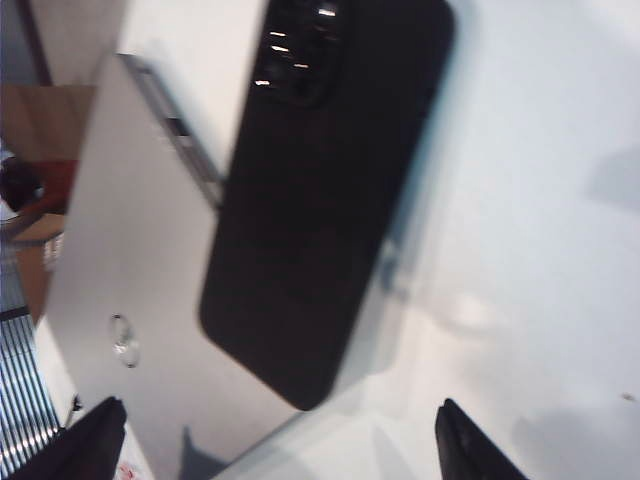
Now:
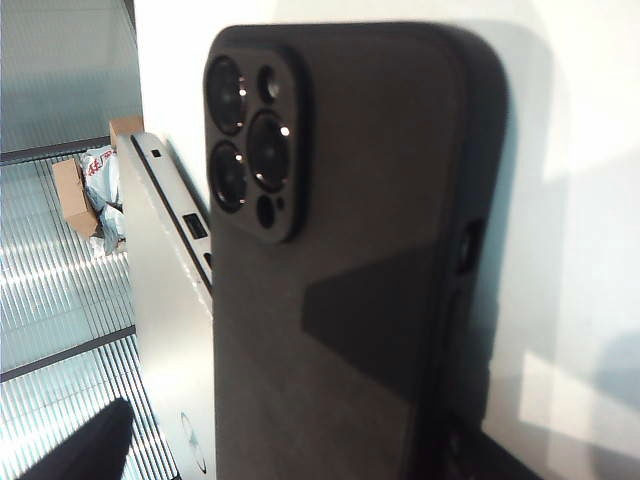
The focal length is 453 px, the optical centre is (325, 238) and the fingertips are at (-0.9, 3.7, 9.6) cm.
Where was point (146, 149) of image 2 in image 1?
[136, 67]
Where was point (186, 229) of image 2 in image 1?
[170, 128]
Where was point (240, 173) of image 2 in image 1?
[283, 64]
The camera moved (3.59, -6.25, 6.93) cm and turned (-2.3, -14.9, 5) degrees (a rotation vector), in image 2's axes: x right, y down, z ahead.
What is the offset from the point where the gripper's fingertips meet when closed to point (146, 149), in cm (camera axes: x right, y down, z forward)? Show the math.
Same point in image 1: (136, 67)
Lens distortion: small
Without the rotation = (136, 67) rotated by (2.3, 14.9, -5) degrees = (248, 71)
Shift in x = 248 − 146 = 102 px
Pixels from centre = 248 − 325 = -77 px
Depth = (focal length × move right − pixels from centre × move ahead) / shift = (453 × 3.59 − (-77) × 6.93) / 102 = (1626.27 − (-533.61)) / 102 = 2159.88 / 102 = 21.2 cm
Right of the camera = (x − centre x) × depth / focal length = (146 − 325) × 21.2 / 453 = -8.4 cm
Down from the camera = (y − centre y) × depth / focal length = (149 − 238) × 21.2 / 453 = -4.2 cm
From the fingertips = (right, down, depth) − fingertips = (-8.4, -4.2, 21.2) − (-0.9, 3.7, 9.6) = (-7.5, -7.9, 11.6) cm
Between the fingers? no
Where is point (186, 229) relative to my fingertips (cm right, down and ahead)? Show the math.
Same point in image 1: (170, 128)
Lens distortion: small
Without the rotation = (170, 128) rotated by (2.3, 14.9, -5) degrees = (283, 123)
Shift in y = 123 − 229 = -106 px
Pixels from centre = 123 − 238 = -115 px
Depth = (focal length × move down − pixels from centre × move ahead) / shift = (453 × (-6.25) − (-115) × 6.93) / (-106) = (-2831.25 − (-796.95)) / (-106) = -2034.3 / (-106) = 19.2 cm
Right of the camera = (x − centre x) × depth / focal length = (186 − 325) × 19.2 / 453 = -5.9 cm
Down from the camera = (y − centre y) × depth / focal length = (229 − 238) × 19.2 / 453 = -0.4 cm
From the fingertips = (right, down, depth) − fingertips = (-5.9, -0.4, 19.2) − (-0.9, 3.7, 9.6) = (-5.0, -4.1, 9.6) cm
Between the fingers? no
